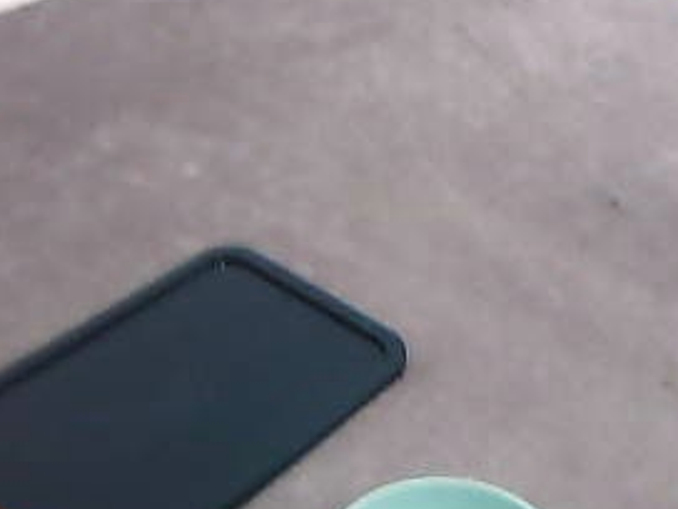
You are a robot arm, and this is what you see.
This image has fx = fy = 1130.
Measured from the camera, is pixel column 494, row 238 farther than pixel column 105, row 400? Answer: Yes.
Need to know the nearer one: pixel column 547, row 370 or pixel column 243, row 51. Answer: Pixel column 547, row 370.
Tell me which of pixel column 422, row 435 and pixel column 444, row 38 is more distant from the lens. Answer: Pixel column 444, row 38.
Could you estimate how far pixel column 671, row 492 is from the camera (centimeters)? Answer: Roughly 60.4 centimeters.
